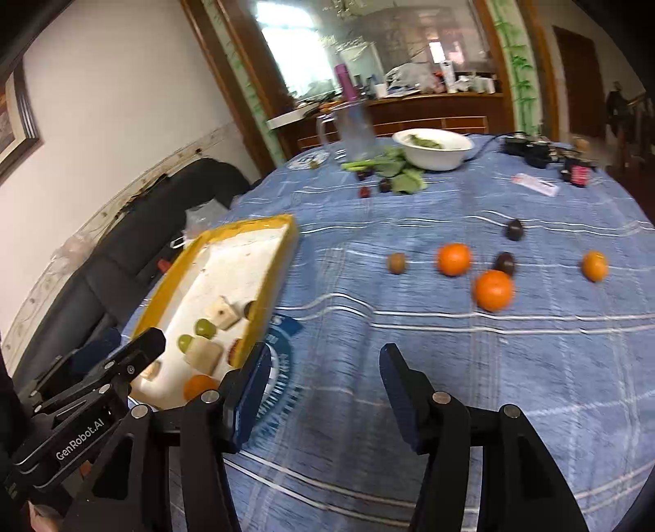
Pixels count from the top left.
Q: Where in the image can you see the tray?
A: x=283, y=262
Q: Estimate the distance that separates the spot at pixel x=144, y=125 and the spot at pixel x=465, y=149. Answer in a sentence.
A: My estimate is 61.2 inches.
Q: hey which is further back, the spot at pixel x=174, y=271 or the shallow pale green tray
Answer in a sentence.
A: I don't see the shallow pale green tray anywhere in the frame.
